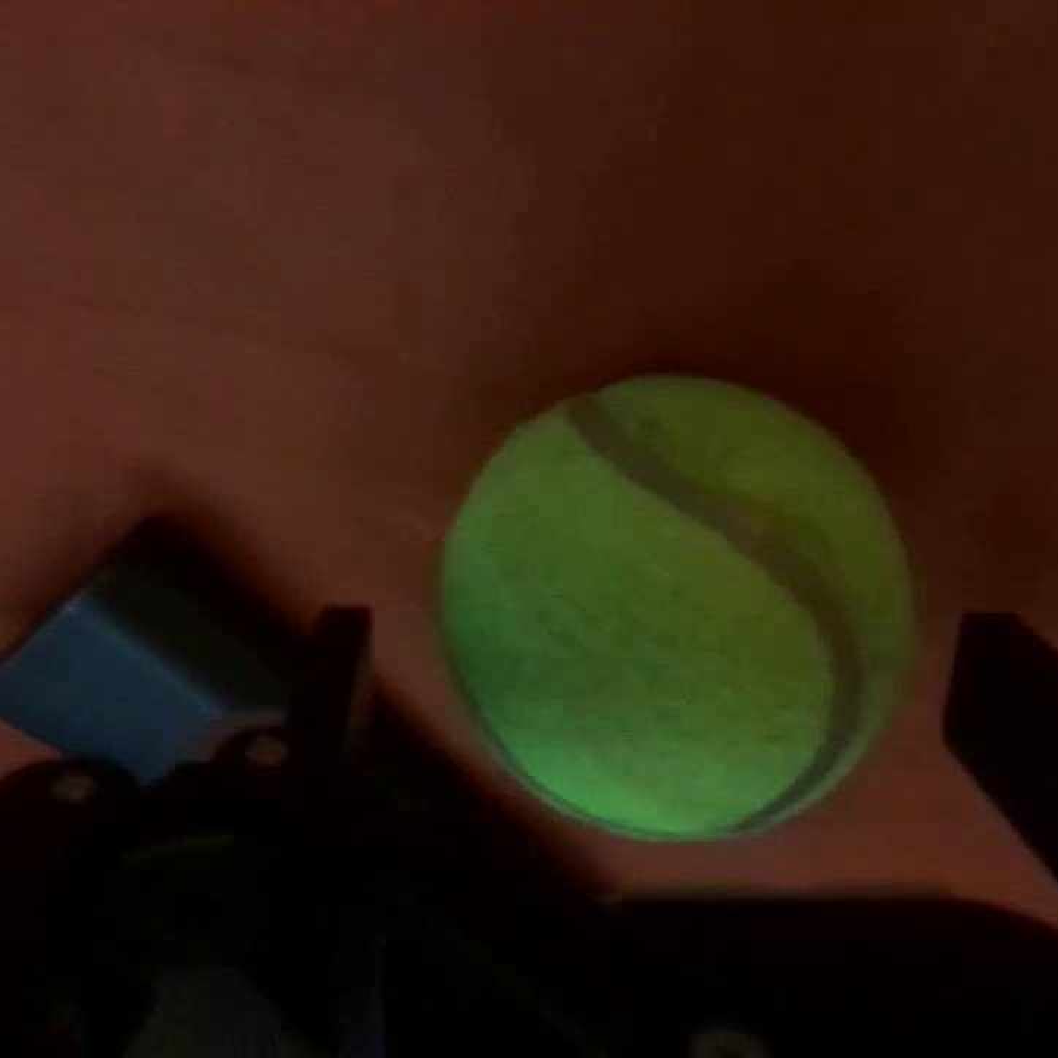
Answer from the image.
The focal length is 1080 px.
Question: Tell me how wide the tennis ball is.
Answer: 0.057 m.

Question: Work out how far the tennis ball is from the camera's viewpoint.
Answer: 0.121 m.

